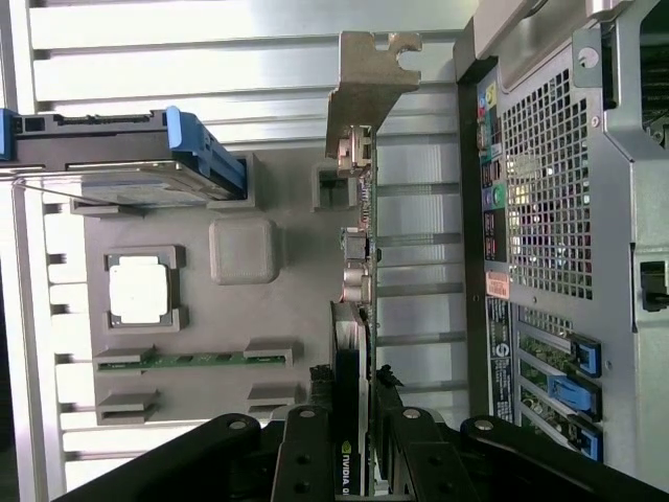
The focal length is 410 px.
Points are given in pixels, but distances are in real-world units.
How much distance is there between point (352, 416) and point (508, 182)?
0.199 m

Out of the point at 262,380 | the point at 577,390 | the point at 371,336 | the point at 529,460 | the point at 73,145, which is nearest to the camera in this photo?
the point at 529,460

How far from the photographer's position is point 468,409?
32.9 cm

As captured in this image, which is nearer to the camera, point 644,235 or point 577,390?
point 644,235

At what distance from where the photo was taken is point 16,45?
12.64 inches

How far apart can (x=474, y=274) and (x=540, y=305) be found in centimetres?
8.1

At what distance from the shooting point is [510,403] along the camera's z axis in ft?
1.033

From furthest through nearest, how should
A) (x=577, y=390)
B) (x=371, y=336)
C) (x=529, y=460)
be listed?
1. (x=577, y=390)
2. (x=371, y=336)
3. (x=529, y=460)

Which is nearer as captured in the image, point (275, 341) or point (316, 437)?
point (316, 437)

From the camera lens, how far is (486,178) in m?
0.301

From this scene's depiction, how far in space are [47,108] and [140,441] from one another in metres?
0.278

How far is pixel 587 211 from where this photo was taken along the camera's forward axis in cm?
19.0

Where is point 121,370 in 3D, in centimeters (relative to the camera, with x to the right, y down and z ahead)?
(-15.2, 8.3, 29.4)

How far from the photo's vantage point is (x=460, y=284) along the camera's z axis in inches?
13.04

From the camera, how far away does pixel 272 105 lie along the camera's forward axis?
32.4 cm

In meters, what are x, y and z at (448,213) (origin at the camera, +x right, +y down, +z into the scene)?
(0.092, -0.033, 0.329)

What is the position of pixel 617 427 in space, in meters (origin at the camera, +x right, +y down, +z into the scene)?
(0.122, 0.073, 0.174)

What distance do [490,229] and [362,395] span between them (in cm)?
20.2

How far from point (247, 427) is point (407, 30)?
32.1 cm

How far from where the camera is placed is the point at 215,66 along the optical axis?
12.69 inches

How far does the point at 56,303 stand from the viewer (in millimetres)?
327

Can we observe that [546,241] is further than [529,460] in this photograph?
Yes
